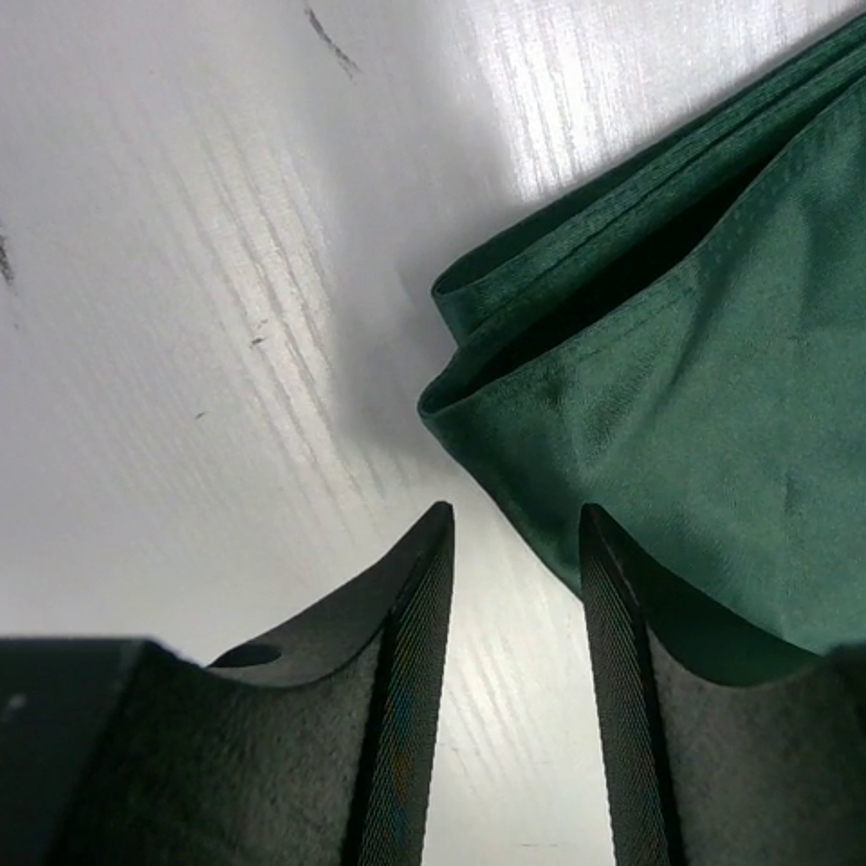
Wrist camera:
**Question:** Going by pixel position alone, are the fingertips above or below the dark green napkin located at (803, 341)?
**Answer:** below

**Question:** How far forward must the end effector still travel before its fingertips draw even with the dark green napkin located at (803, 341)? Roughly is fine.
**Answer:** 3 centimetres

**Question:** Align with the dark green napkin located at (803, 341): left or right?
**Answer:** right

